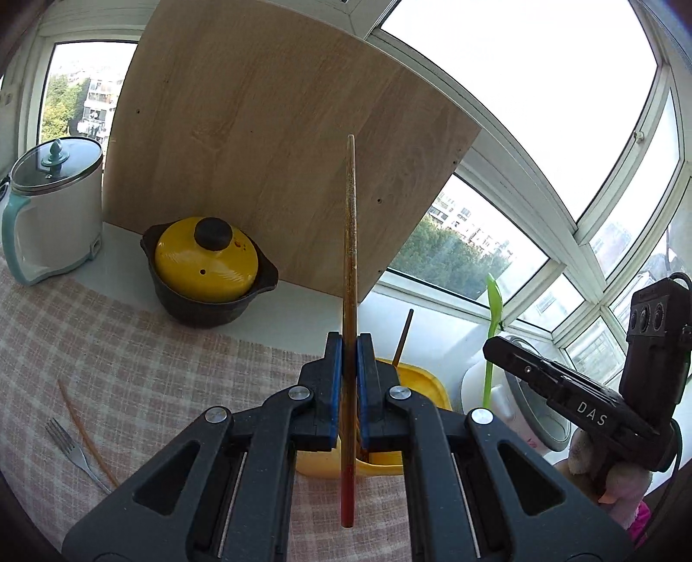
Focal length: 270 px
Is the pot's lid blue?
No, it's yellow.
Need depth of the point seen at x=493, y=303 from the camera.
0.17 m
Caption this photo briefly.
Gripper holding a chopstick above a checked tablecloth
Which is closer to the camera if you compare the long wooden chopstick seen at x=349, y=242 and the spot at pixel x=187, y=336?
the long wooden chopstick seen at x=349, y=242
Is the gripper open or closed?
The gripper is closed on a thin wooden stick.
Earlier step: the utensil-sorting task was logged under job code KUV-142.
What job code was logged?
The job code logged was KUV-142.
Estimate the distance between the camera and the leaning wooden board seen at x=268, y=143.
0.33 m
